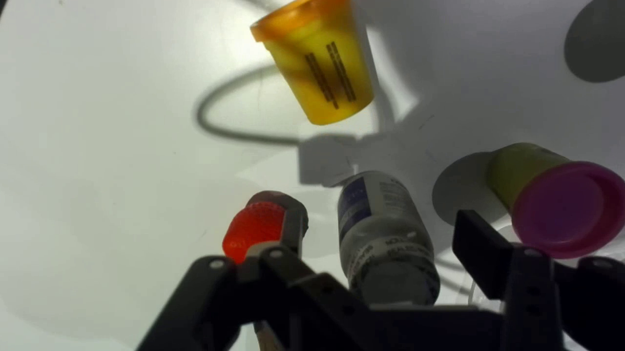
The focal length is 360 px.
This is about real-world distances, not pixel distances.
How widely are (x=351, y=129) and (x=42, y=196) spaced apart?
0.698ft

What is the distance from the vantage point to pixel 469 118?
20.9cm

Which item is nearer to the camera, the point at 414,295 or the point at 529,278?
the point at 529,278

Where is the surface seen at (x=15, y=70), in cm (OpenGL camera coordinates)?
(-17.2, 6.2, -20.7)

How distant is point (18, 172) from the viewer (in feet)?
0.774

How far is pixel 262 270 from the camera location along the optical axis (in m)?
0.116

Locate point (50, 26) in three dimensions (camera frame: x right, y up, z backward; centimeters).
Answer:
(-14.3, 8.3, -19.5)

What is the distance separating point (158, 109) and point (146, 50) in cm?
3.3

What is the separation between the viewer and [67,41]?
0.198m

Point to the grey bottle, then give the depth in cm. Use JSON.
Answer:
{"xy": [385, 234], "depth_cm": 15.6}

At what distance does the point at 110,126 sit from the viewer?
0.719 feet

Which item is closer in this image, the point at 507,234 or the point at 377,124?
the point at 377,124

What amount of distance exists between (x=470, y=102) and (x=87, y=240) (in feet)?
0.892

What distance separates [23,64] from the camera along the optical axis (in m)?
0.205

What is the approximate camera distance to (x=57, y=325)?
0.969 feet

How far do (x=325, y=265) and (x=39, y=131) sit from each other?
20.3cm

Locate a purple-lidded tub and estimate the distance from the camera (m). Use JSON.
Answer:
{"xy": [568, 207], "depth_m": 0.174}

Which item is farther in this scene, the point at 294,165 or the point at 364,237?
the point at 294,165

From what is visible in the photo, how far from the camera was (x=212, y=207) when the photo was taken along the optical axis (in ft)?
0.791
